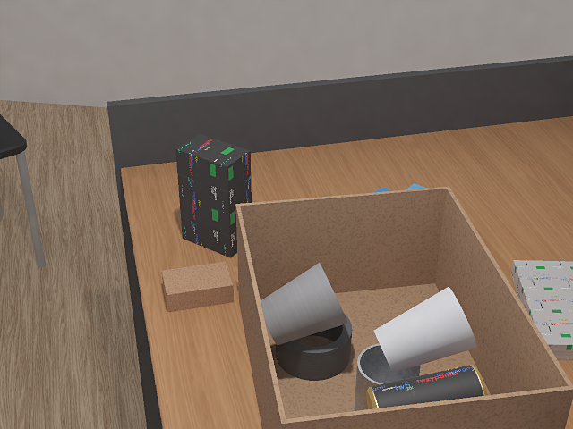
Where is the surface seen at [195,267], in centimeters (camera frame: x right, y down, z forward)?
(-13.4, 7.9, 125.3)

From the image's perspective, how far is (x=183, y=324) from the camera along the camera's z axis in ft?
3.916

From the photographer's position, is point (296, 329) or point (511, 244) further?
point (511, 244)

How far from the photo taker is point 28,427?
2199mm

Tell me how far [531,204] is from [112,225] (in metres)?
1.847

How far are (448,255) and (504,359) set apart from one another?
0.706 feet

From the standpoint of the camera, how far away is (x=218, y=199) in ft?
4.202

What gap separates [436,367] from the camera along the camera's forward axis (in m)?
1.118

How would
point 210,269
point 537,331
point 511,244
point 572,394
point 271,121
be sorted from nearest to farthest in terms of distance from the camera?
1. point 572,394
2. point 537,331
3. point 210,269
4. point 511,244
5. point 271,121

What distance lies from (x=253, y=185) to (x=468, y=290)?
514 mm

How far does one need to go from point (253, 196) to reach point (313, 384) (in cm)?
47.5

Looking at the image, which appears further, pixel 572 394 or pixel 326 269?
pixel 326 269

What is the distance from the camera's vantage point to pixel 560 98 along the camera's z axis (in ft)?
5.644

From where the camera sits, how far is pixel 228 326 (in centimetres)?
119.1

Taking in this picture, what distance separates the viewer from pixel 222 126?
156.8cm

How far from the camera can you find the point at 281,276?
121.7 cm

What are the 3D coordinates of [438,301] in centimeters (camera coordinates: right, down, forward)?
(17.4, 10.0, 97.2)
